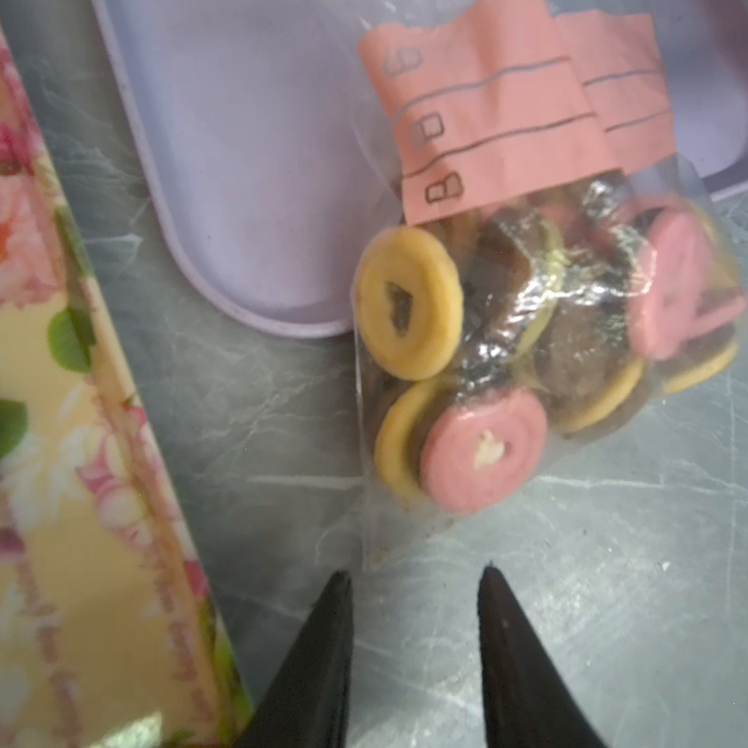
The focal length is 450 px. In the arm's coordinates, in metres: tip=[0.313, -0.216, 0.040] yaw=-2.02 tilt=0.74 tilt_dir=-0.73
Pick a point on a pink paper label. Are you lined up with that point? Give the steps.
Pink paper label: pixel (493, 110)
Going straight down, the gripper lands at: (398, 568)
Offset right in the image ≈ 0.009 m
Offset up in the image ≈ 0.090 m
Image right, in the arm's axes = (cos(yaw), sin(yaw)) = (cos(-2.02), sin(-2.02)) = (-0.434, -0.901)
Image up, in the arm's axes = (-sin(yaw), cos(yaw)) = (0.901, -0.434)
Move = offset right × image right + offset up × image up = 0.009 × (-0.434, -0.901) + 0.090 × (0.901, -0.434) = (0.077, -0.047) m
New position = tip + move = (0.313, -0.216) + (0.077, -0.047) = (0.390, -0.263) m
Distance to move = √(0.077² + (-0.047)²) = 0.090 m
Lined up (within 0.02 m)? 0.090 ≥ 0.02, so no
